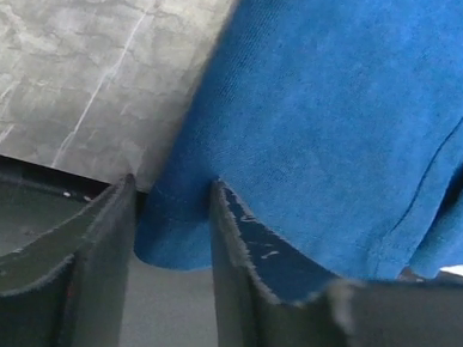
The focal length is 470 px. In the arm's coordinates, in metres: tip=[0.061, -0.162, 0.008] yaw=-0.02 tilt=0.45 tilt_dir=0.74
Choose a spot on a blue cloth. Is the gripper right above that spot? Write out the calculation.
Blue cloth: pixel (384, 105)
Going straight down, the gripper lands at: (171, 189)
Error right in the image: about 0.072 m
Error up in the image: about 0.021 m
Image right, in the arm's axes = (cos(yaw), sin(yaw)) = (cos(-0.02), sin(-0.02)) = (1.000, -0.020)
Image up, in the arm's axes = (-sin(yaw), cos(yaw)) = (0.020, 1.000)
Move = error right * image right + error up * image up = 0.072 * (1.000, -0.020) + 0.021 * (0.020, 1.000) = (0.072, 0.020) m
Goal = tip + move = (0.061, -0.162) + (0.072, 0.020) = (0.133, -0.142) m
Distance to move = sqrt(0.072^2 + 0.020^2) = 0.075 m
Lined up (within 0.02 m)? 0.075 >= 0.02, so no
